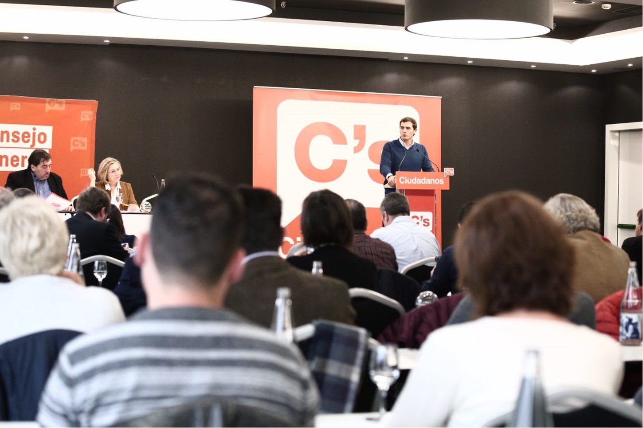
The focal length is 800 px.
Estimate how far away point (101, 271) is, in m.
4.699
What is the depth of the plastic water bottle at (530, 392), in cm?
136.8
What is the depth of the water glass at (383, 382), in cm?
208.4
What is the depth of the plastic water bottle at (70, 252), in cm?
415.6
